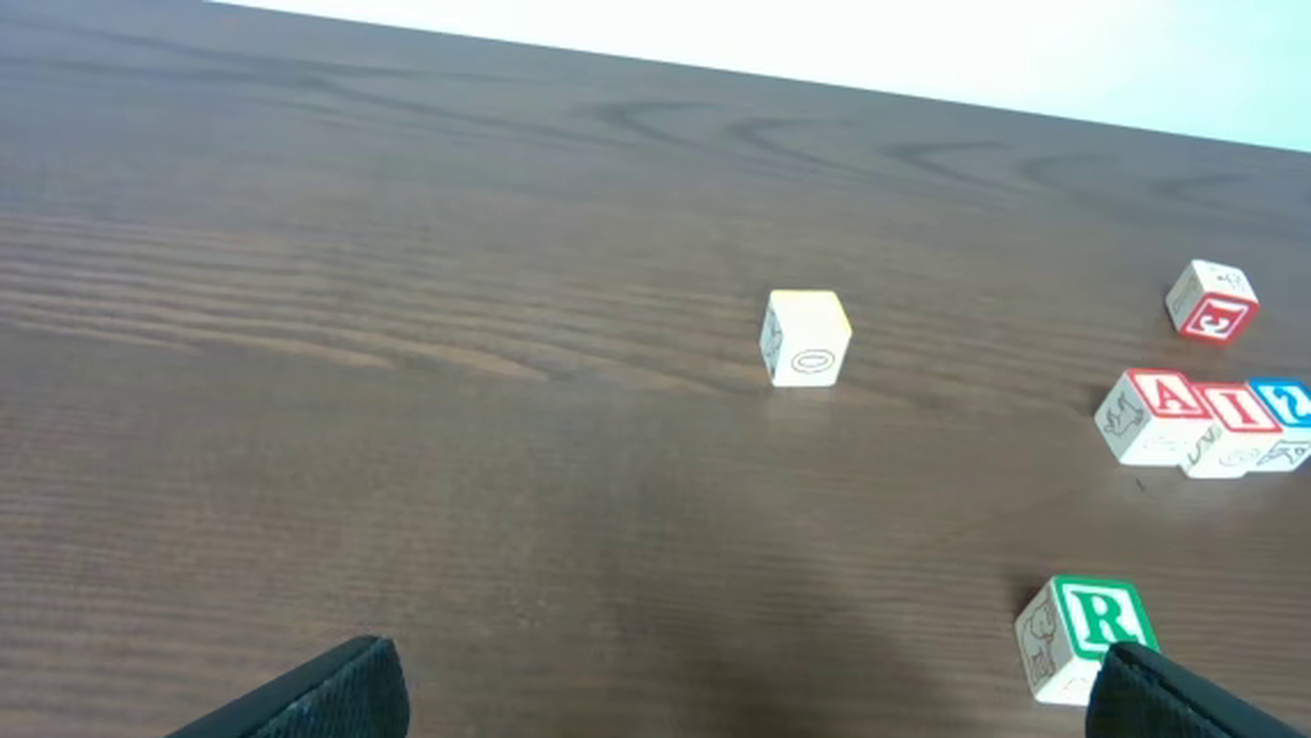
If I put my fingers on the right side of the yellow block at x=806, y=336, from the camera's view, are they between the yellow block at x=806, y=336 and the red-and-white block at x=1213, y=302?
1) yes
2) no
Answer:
1)
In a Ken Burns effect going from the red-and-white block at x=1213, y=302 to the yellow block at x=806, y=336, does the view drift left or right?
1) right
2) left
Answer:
2)
